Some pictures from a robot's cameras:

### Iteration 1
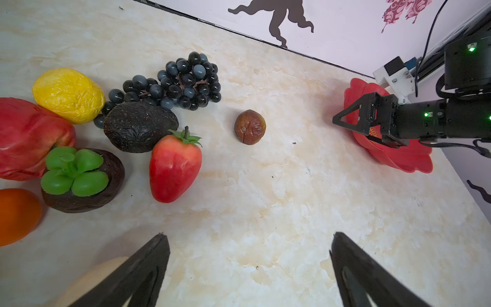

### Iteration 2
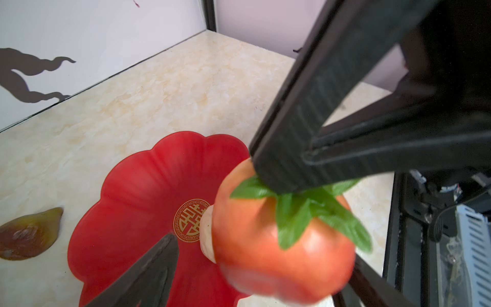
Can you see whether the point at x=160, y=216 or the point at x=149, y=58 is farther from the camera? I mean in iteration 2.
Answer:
the point at x=149, y=58

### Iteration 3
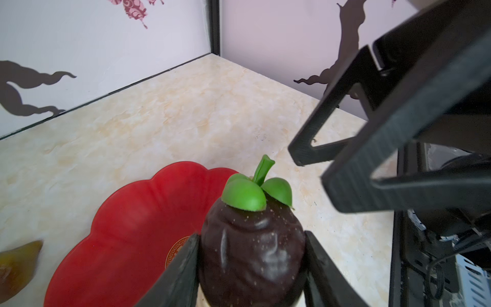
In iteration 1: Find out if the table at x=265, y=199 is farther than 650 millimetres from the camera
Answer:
no

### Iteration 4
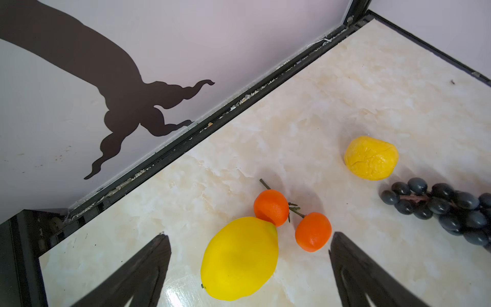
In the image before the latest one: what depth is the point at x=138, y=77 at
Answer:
550 millimetres

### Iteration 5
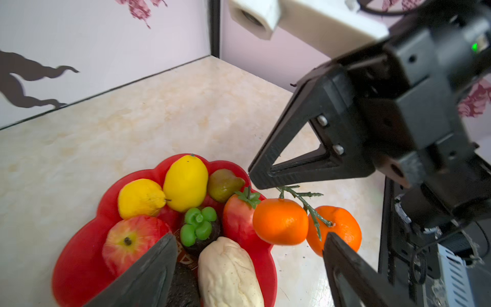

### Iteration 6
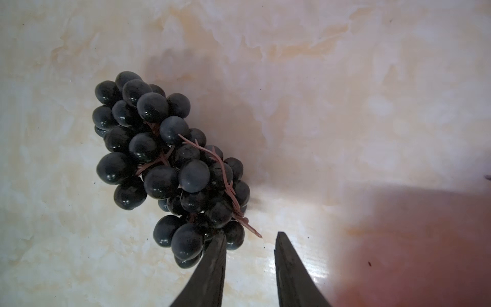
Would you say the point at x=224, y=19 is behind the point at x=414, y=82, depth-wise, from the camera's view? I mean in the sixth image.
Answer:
yes
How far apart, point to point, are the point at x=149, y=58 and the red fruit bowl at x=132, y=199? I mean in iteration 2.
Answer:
512 millimetres
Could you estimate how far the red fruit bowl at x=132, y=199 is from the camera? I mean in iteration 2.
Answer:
256 millimetres
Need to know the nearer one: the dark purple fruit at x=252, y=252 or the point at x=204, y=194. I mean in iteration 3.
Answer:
the dark purple fruit at x=252, y=252
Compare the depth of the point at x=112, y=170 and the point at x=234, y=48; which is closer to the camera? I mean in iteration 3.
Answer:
the point at x=112, y=170
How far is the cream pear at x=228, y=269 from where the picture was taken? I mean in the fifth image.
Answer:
185 millimetres
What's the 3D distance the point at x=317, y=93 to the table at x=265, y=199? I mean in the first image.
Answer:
315 millimetres
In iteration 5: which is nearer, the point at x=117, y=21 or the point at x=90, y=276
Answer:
the point at x=90, y=276
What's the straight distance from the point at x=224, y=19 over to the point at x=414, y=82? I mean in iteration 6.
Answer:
145 millimetres
